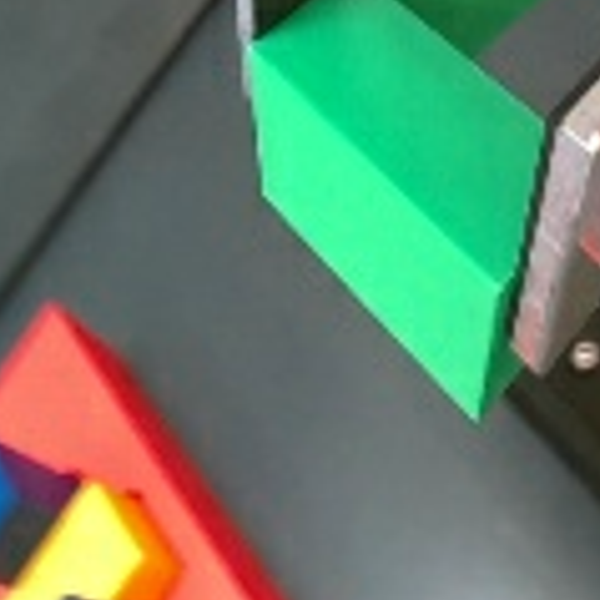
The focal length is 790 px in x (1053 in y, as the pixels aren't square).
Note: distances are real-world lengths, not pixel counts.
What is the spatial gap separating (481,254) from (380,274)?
2.9 cm

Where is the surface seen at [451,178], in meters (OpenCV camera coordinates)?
(0.028, -0.017, 0.145)

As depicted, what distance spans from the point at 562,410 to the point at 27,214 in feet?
1.112

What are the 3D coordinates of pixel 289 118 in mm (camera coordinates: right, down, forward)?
(-2, -28, 165)

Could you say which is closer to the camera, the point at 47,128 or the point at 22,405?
the point at 22,405

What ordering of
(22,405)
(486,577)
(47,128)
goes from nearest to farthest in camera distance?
(486,577) < (22,405) < (47,128)

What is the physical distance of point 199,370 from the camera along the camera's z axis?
0.425 metres

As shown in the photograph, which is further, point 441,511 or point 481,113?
point 441,511

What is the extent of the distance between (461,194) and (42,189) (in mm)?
397

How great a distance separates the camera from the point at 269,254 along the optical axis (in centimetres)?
43.0

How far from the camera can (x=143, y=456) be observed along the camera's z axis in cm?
35.6

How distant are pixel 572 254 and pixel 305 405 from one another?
0.278m

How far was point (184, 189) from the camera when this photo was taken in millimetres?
470

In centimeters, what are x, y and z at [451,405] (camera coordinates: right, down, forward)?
(7.0, 3.7, 36.2)

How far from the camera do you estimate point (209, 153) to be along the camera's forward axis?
0.470 m

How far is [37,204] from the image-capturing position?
493 mm

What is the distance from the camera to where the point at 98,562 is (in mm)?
315

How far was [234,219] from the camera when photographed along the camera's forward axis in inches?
17.63

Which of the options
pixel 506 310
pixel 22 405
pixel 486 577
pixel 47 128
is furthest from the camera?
pixel 47 128

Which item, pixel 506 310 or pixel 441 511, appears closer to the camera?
pixel 506 310

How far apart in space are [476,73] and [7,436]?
30.5 centimetres

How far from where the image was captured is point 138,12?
1.617 ft

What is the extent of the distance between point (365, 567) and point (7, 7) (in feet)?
1.052
